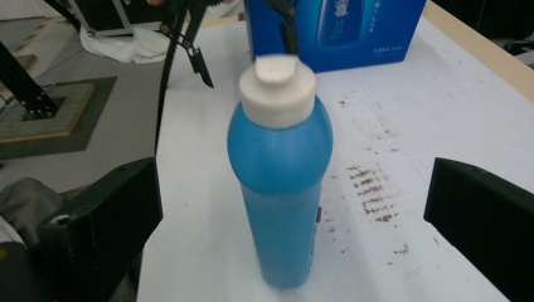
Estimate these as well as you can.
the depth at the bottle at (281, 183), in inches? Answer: The bottle at (281, 183) sits about 4.6 in away.
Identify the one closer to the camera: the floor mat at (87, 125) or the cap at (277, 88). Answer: Looks like the cap.
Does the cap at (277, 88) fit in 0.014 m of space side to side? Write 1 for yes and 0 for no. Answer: 0
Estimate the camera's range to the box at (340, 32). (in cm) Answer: The depth is 39.2 cm.
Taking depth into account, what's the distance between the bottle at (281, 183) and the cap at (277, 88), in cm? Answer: roughly 4.0 cm
